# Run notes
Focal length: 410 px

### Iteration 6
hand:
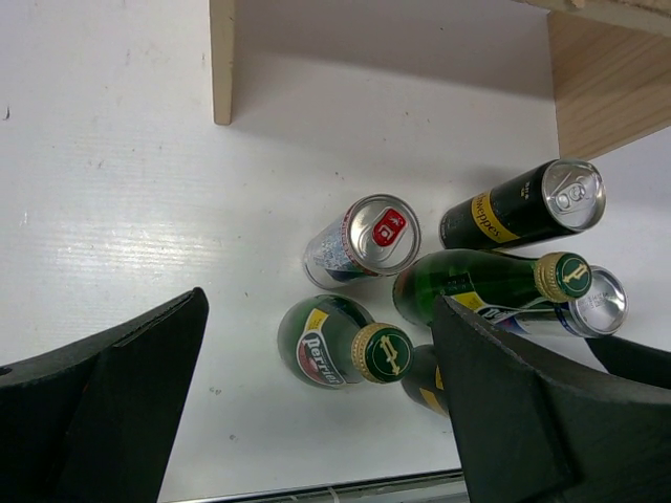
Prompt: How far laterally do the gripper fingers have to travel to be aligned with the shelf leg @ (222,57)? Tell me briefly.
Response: Just about 7.2 cm to the left.


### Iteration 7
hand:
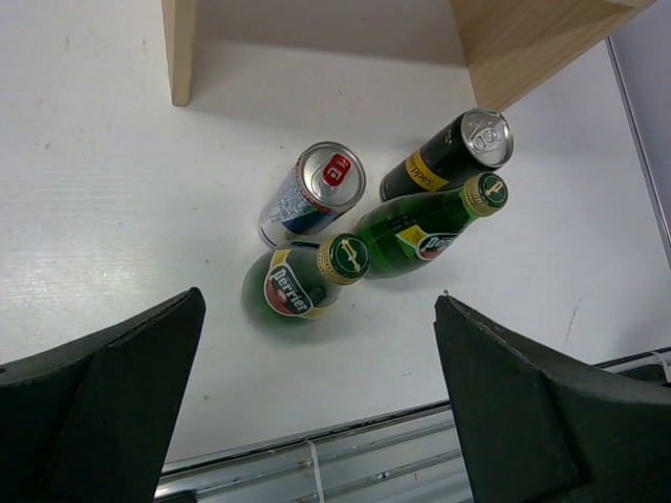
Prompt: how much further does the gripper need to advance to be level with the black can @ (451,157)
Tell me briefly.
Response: Something like 19.9 cm.

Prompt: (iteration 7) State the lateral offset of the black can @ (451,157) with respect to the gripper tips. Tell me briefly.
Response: Should be 10.1 cm to the right.

